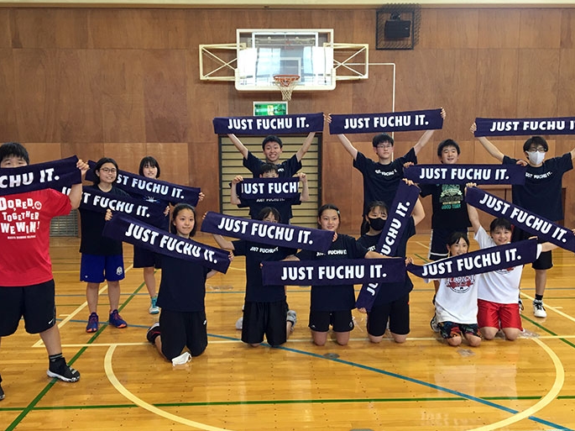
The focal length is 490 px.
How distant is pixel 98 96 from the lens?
46.1ft

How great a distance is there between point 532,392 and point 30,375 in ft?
16.5

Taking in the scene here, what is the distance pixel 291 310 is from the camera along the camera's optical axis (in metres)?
7.23

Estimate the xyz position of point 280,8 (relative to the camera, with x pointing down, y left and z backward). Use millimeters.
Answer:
(-5947, 199, -14105)

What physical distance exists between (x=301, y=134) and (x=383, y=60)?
10.5 feet

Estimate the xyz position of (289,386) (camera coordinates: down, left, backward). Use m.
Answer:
(1.69, -0.02, -4.77)

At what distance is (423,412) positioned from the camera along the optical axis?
14.0 feet

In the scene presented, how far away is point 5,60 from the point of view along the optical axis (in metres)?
13.7

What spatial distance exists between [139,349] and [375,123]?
455cm

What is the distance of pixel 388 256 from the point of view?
19.3 ft

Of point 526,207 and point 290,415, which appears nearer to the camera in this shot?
point 290,415

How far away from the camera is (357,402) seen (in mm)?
4455

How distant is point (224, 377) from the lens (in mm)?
4987

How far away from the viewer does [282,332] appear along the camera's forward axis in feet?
19.1

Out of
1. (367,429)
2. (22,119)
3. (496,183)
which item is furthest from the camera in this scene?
(22,119)

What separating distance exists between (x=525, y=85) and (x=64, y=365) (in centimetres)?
1457

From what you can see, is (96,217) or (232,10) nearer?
(96,217)

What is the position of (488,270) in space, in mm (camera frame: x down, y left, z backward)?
(656, -2369, -5807)

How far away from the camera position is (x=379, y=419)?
4138 mm

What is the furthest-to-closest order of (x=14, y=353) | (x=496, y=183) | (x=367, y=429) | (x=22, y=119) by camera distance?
(x=22, y=119), (x=496, y=183), (x=14, y=353), (x=367, y=429)

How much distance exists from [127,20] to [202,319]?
11.3 m

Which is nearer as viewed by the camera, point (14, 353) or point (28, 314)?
point (28, 314)

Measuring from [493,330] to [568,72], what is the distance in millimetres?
11813
